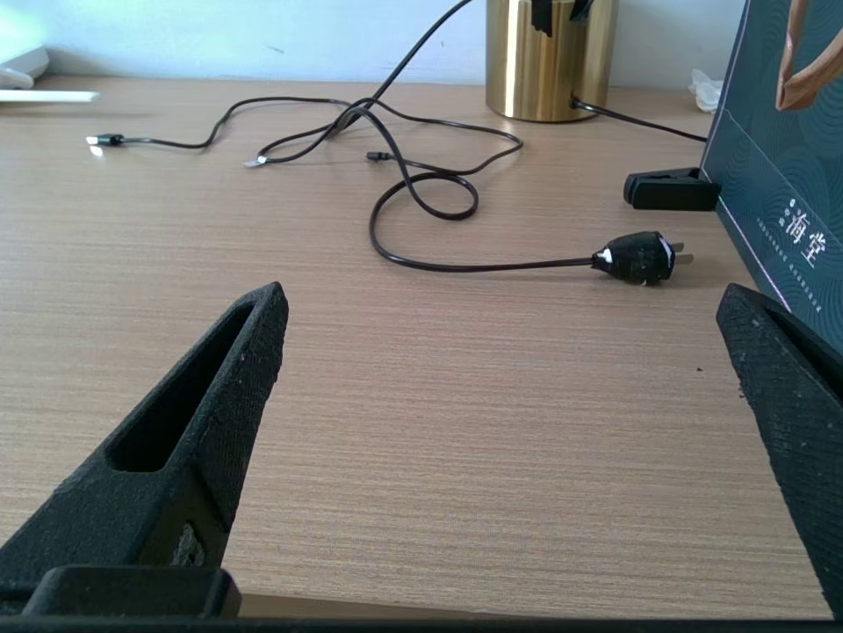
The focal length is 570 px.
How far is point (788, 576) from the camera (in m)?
0.19
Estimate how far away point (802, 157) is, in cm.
27.7
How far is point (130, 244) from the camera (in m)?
0.35
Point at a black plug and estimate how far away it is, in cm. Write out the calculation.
Location: (637, 258)
Edge pixels: (642, 232), (642, 284)
Apparent size = 284 - 232 = 52 px
Real size ≈ 2.8 cm
Depth = focal length × real size / apparent size = 570 × 2.8 / 52 = 30.7 cm
